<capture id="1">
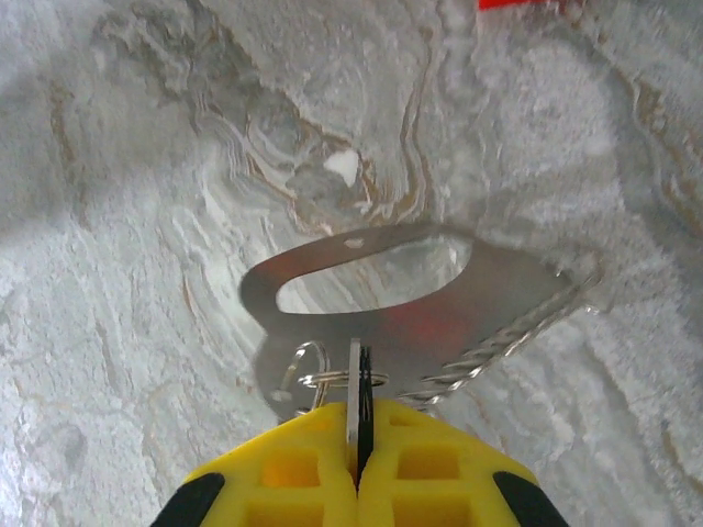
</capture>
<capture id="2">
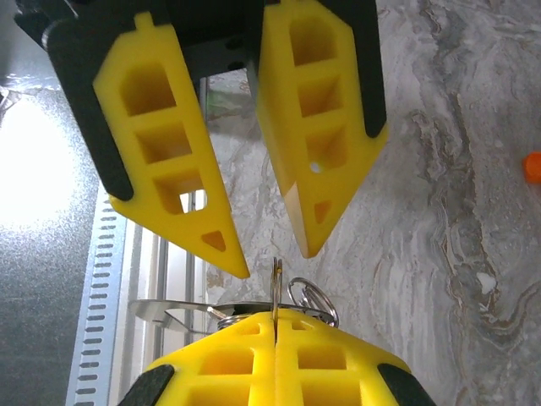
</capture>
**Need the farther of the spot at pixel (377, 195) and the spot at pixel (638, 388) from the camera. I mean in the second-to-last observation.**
The spot at pixel (377, 195).

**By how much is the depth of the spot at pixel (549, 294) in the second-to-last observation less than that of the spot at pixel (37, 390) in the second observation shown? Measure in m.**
0.11 metres.

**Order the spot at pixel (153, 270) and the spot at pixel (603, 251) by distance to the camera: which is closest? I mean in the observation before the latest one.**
The spot at pixel (603, 251).

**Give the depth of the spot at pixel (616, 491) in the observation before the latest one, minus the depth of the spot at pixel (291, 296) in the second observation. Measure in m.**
-0.16 metres.

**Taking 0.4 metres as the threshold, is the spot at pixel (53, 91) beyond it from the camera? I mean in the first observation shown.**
No.

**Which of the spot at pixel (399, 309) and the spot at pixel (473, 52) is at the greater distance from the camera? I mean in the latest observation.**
The spot at pixel (473, 52).

